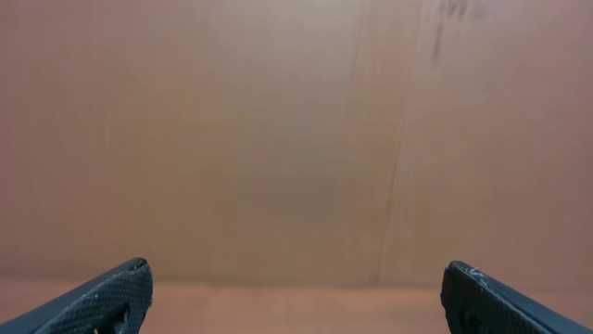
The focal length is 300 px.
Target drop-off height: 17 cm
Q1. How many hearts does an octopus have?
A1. An octopus has three hearts.

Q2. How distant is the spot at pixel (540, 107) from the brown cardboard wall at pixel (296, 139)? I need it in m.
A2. 0.579

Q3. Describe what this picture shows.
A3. Two dark gripper fingers reach in from the bottom corners in front of a blurry, plain tan-brown surface with faint vertical lines.

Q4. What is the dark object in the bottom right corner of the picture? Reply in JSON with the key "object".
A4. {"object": "gripper finger"}

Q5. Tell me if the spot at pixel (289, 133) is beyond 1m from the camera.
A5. no

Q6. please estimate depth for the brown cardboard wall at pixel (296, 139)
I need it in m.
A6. 0.609

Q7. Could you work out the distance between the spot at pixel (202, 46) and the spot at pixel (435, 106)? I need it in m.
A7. 0.491

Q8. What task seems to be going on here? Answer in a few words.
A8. Unclear; gripper facing a plain surface

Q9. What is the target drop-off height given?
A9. The target drop-off height is 17 cm.

